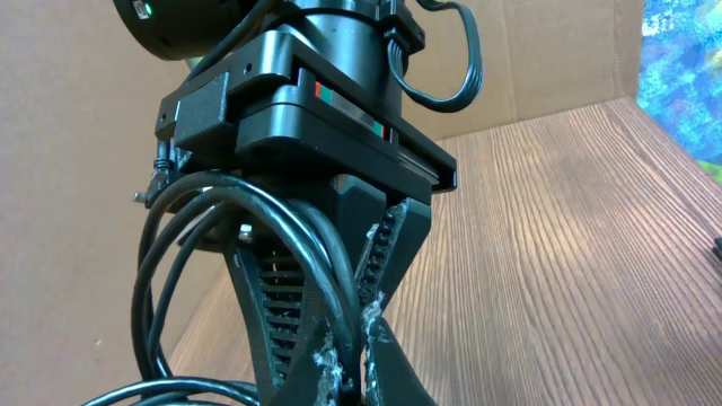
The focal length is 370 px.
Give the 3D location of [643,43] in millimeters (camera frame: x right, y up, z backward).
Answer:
(501, 285, -645)

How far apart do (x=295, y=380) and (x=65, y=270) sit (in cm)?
55.5

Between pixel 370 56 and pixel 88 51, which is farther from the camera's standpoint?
pixel 88 51

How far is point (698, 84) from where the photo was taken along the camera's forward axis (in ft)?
2.201

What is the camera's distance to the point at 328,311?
0.285 ft

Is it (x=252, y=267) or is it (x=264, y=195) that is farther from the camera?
(x=252, y=267)

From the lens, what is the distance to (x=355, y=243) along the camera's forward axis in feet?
0.335

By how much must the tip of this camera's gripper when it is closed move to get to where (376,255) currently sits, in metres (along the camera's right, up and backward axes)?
(0.005, 0.018, -0.017)

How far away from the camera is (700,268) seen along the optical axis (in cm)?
39.3

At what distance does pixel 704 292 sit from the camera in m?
0.374

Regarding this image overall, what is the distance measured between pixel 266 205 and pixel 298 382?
0.170ft

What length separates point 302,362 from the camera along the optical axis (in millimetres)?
67

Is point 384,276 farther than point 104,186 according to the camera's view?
No

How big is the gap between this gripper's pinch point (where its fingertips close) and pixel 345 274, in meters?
0.017

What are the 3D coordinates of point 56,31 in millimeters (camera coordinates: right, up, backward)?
(-427, 241, -508)

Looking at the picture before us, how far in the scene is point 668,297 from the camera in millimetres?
383

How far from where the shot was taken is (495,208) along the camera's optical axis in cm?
58.2

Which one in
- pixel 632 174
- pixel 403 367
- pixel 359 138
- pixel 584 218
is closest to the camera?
pixel 403 367

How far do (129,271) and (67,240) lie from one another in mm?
96

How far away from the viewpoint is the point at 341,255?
93 mm

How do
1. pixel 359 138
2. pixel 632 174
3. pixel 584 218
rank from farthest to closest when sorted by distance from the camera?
1. pixel 632 174
2. pixel 584 218
3. pixel 359 138

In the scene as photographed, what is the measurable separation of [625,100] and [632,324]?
0.495 meters

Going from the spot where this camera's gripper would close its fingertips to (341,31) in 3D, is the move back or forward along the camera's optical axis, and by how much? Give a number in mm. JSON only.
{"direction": "forward", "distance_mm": 24}

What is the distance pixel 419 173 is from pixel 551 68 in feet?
2.240

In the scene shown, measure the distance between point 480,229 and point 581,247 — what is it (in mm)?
137

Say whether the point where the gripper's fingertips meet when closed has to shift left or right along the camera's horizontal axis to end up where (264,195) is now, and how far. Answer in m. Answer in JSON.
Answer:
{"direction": "left", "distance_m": 0.026}

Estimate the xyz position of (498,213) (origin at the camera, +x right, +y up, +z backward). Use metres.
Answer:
(0.212, -0.016, -0.571)
